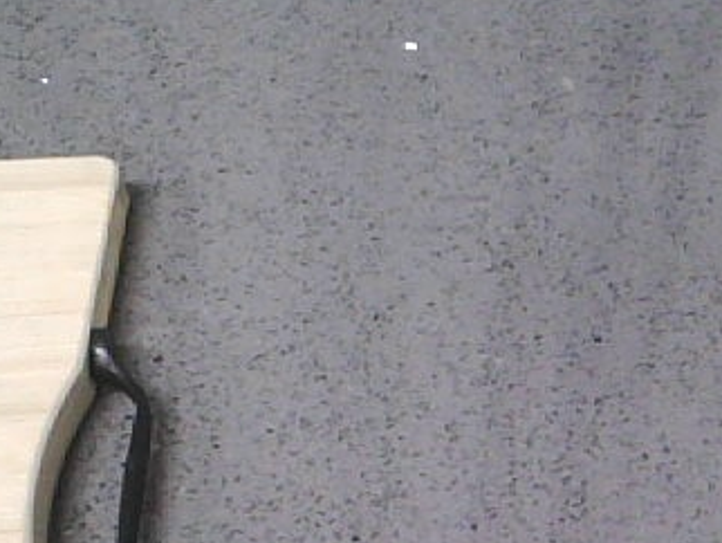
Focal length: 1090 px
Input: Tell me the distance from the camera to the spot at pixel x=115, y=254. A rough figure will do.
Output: The distance between the lens and the spot at pixel x=115, y=254 is 16 in.
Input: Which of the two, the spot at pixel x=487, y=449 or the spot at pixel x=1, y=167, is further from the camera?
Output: For the spot at pixel x=487, y=449 versus the spot at pixel x=1, y=167, the deeper object is the spot at pixel x=1, y=167.
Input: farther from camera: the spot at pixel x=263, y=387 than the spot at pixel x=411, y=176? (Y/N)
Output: N
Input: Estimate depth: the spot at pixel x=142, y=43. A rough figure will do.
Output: Along the camera's viewing axis, the spot at pixel x=142, y=43 is 20 in out.
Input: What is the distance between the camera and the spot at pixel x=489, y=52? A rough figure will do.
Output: The scene depth at the spot at pixel x=489, y=52 is 19 in.
